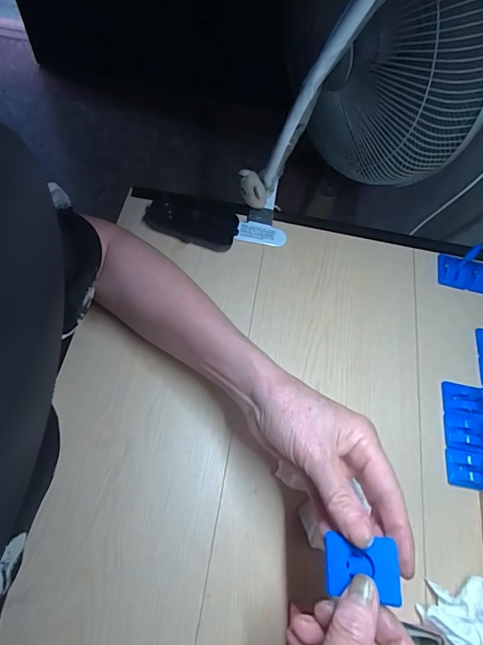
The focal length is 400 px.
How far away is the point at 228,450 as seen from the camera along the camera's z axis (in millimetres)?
414

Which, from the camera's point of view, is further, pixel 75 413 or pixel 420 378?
pixel 420 378

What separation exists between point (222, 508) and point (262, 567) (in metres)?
0.058

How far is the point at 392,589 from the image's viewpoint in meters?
0.264

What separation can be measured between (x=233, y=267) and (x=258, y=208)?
8.9 centimetres

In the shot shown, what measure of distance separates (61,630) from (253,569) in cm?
16.9

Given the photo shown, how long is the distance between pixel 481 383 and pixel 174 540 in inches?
14.46

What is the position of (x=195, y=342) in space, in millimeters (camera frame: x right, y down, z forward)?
(-43, 16, 355)

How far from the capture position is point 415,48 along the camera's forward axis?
48.6 centimetres

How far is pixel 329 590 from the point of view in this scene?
27.6 cm

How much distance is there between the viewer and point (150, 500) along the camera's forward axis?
389 mm

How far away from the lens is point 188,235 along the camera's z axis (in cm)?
48.1

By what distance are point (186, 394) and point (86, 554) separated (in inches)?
6.53

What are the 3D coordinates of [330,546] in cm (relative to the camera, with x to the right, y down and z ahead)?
(5.8, 14.8, 29.0)

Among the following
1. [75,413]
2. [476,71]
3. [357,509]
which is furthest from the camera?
[476,71]

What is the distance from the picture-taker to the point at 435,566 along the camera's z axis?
1.318 feet

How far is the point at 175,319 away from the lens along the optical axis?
13.99 inches

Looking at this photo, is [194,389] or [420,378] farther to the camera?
[420,378]

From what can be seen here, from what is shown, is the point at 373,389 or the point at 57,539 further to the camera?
the point at 373,389

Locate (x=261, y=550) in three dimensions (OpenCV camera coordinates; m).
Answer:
(0.015, 0.204, 0.385)

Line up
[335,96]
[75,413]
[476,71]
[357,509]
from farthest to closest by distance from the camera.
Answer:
[335,96] > [476,71] > [75,413] > [357,509]

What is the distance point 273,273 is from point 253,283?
30 millimetres

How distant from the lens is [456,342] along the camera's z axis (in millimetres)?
492
